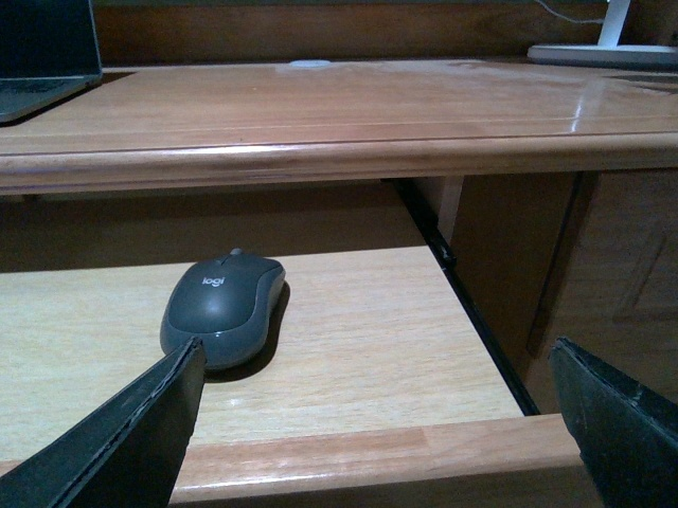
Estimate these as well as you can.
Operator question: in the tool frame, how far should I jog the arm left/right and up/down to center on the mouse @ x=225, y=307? Move the gripper 6.3 centimetres to the left and 5.2 centimetres down.
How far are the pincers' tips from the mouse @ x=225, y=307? 12.0 centimetres in a straight line.
